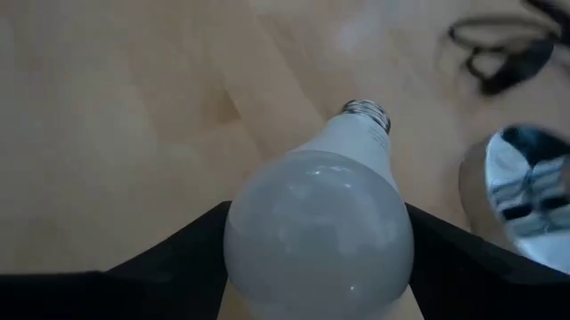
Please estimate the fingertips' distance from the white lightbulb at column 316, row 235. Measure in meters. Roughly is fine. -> 0.04 meters
